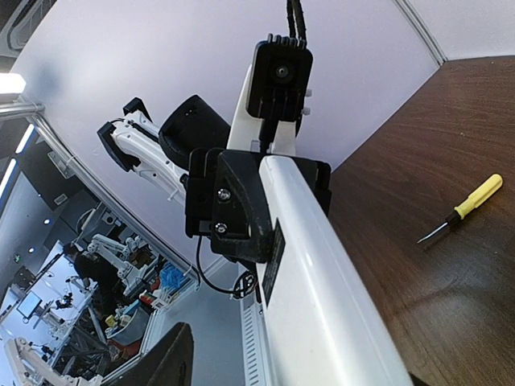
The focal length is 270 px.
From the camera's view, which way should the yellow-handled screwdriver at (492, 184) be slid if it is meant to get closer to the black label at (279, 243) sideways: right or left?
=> left
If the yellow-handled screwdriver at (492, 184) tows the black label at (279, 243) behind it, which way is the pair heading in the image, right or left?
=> right
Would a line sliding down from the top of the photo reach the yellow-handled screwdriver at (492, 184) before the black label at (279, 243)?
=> yes
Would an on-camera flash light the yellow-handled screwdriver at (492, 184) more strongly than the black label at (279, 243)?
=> no
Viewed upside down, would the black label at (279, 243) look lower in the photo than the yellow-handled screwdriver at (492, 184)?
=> no
